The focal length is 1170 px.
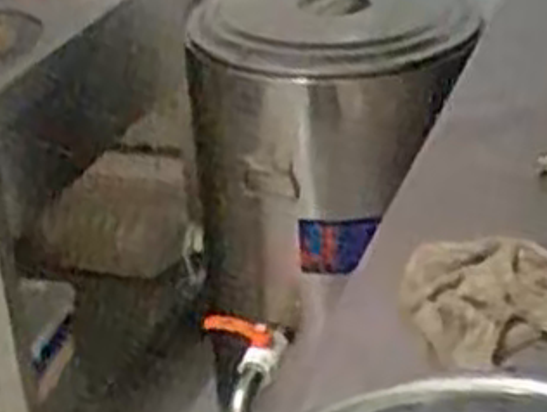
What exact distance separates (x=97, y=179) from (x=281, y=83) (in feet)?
2.961

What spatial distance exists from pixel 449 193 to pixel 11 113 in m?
0.779

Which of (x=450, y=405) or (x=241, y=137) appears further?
(x=241, y=137)

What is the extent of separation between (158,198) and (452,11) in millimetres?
925

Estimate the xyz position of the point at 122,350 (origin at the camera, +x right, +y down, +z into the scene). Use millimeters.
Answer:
(-257, 246, 2040)

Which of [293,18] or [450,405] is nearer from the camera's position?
[450,405]

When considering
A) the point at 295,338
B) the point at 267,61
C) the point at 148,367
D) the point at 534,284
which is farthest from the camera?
the point at 148,367

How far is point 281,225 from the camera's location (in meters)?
1.739

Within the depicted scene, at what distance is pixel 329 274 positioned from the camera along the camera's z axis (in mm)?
1728

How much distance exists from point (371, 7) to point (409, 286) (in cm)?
81.8

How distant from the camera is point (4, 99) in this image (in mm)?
1935

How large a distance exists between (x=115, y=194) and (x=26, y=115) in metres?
0.516

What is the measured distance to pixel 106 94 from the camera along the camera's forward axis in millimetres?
1940

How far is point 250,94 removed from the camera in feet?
5.436

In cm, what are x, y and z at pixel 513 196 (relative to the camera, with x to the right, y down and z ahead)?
(29.7, -1.2, 144.0)

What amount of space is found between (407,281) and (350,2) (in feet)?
2.858

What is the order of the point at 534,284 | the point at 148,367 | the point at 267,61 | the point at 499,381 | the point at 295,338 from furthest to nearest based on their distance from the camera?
the point at 148,367 > the point at 295,338 > the point at 267,61 > the point at 534,284 > the point at 499,381

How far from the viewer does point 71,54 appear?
1.924m

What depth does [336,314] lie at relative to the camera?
175.4 centimetres

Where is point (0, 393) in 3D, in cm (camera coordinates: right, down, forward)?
(-40.2, 27.7, 178.3)

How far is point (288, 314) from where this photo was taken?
182.2cm

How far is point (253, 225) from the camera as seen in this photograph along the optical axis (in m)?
1.785

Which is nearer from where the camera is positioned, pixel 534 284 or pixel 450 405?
pixel 450 405
